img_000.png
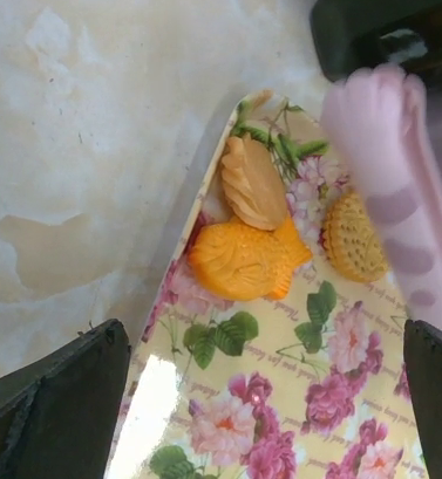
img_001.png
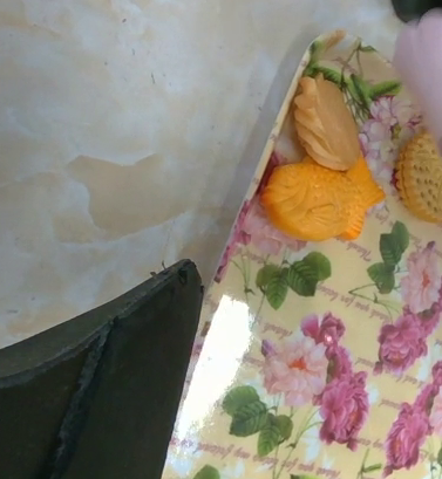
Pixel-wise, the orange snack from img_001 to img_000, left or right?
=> Left
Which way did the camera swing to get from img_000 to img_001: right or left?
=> Left
